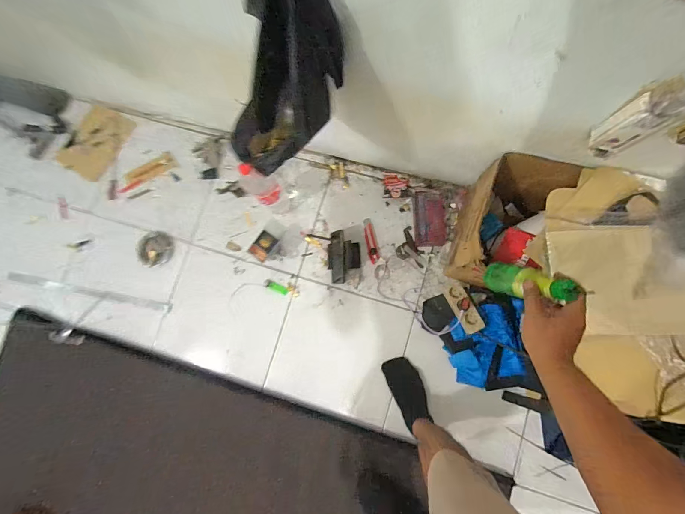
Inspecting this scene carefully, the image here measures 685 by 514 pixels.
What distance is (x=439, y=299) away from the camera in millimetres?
1012

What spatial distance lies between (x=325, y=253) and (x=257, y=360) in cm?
41.3

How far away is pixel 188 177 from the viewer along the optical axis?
3.791ft

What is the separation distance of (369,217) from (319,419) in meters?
0.689

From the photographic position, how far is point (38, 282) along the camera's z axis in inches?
47.30

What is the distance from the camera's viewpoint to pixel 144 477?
4.406ft

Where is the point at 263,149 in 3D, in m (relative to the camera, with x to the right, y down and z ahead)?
(-0.147, -0.201, 0.605)

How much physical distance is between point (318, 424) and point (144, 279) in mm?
758

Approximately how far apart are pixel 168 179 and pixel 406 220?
848 mm

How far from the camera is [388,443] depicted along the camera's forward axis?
41.28 inches

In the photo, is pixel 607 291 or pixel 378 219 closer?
pixel 607 291

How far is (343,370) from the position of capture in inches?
41.79

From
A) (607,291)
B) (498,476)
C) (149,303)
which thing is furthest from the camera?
(149,303)

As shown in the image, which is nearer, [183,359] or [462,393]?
[462,393]

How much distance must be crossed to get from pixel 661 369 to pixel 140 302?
141.1 centimetres

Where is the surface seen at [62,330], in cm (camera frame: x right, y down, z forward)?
(-96.0, 25.0, 111.0)

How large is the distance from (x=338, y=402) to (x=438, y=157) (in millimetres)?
823

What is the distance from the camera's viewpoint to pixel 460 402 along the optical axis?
0.999m

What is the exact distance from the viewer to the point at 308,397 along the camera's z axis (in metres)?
1.061

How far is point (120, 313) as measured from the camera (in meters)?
1.118

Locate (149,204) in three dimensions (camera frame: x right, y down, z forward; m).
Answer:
(-0.688, -0.187, 1.154)

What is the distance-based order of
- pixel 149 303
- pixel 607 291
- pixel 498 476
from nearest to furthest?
pixel 607 291
pixel 498 476
pixel 149 303

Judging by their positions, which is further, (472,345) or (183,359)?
(183,359)
